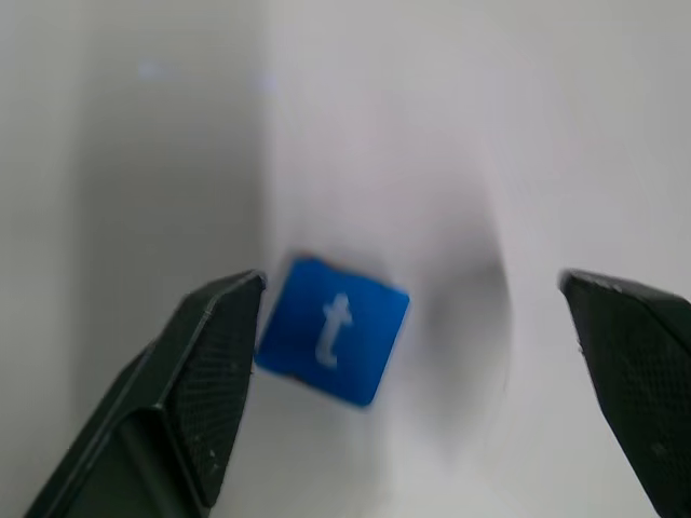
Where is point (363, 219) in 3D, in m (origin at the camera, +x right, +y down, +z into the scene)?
(0.008, -0.013, 0.135)

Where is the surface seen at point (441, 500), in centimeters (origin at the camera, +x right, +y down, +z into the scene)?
(2.9, 6.8, 11.8)

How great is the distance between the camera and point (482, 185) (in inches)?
5.52

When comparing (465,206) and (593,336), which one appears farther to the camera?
(465,206)

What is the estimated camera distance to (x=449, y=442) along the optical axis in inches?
4.76

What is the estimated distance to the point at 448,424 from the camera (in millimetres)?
122

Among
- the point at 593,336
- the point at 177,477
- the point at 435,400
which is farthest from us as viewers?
the point at 435,400

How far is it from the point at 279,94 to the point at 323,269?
6.7cm

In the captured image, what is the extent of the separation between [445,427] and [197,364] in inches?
3.30

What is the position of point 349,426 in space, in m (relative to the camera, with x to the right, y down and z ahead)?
(0.003, 0.047, 0.119)

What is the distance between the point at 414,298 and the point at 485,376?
0.102 ft

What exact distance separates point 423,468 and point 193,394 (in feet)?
0.269

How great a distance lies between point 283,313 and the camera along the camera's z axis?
0.114 metres

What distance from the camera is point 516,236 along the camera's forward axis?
0.447 feet

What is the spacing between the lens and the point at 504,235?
13.6 cm

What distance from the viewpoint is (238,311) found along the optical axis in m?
0.084

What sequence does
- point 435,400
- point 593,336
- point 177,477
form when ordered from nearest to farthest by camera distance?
point 177,477 < point 593,336 < point 435,400

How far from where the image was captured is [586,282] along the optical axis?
3.45 inches

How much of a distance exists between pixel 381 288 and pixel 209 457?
6.4cm

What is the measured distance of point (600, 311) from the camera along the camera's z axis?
0.274 ft

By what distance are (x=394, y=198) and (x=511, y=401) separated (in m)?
0.071

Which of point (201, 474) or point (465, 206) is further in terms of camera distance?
point (465, 206)
